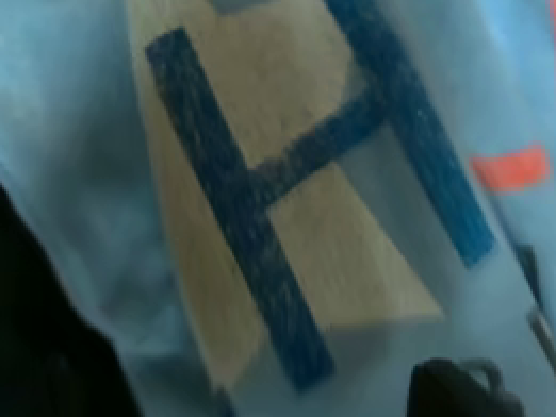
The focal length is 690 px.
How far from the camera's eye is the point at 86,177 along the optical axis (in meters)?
0.117

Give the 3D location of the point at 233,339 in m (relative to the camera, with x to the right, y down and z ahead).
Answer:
(-0.007, 0.019, 0.104)

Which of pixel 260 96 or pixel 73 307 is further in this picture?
pixel 73 307

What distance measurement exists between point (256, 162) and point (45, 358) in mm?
63

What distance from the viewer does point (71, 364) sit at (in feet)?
0.438

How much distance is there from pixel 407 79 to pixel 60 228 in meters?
0.064

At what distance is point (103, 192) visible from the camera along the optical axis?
0.119 meters

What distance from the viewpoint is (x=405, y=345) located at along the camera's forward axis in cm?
10.7

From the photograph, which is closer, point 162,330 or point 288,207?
point 288,207

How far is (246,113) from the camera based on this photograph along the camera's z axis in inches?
3.94

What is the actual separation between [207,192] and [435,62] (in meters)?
0.048

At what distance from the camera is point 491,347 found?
0.108m

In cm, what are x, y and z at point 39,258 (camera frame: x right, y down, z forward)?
(-4.5, 0.9, 12.8)

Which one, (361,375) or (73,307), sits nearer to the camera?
(361,375)

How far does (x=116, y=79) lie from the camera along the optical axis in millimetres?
112

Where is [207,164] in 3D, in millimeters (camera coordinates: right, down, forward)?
(-10, -6, 99)

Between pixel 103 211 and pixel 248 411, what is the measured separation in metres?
0.042

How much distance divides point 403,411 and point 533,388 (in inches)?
0.80

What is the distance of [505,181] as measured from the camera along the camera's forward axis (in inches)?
5.09

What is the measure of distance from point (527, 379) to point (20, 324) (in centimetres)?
9.0

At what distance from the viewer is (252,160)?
0.329 ft
